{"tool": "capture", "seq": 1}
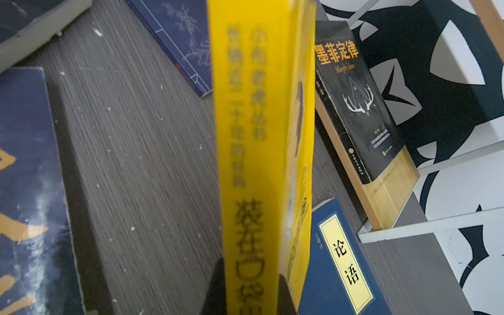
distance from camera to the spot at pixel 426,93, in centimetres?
46.4

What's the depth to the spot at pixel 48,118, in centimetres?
15.8

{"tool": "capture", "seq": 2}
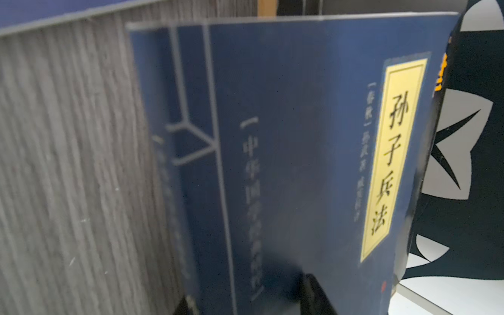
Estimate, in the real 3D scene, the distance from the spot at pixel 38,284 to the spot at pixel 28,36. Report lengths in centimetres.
8.1

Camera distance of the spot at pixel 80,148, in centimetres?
9.4

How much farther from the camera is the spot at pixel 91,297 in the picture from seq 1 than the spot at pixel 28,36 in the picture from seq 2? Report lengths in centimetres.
8.4

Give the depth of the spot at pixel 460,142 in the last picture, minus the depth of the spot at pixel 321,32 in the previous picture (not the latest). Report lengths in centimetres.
-5.9

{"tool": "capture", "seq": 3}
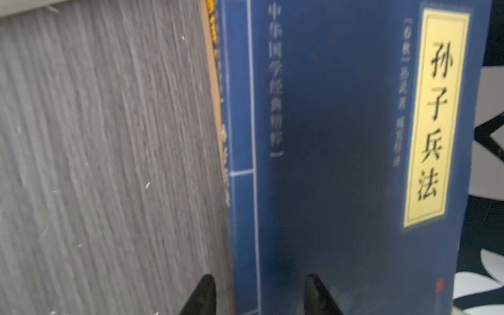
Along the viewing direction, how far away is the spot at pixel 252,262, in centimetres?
9.0

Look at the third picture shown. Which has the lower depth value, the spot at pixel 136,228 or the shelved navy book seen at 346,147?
shelved navy book seen at 346,147

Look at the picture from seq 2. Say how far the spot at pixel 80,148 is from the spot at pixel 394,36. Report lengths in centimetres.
12.1

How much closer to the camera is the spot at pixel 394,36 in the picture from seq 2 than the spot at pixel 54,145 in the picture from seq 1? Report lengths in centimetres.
6.6

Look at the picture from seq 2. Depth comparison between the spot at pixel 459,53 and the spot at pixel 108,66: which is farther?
spot at pixel 459,53

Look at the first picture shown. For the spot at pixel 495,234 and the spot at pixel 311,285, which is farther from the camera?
spot at pixel 495,234

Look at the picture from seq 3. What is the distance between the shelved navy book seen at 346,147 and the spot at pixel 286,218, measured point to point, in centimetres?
3.7

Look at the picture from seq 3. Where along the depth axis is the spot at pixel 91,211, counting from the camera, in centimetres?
11.9

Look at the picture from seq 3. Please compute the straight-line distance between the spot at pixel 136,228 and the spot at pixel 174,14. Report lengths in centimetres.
9.8

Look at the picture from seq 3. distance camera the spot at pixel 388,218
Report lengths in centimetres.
11.9

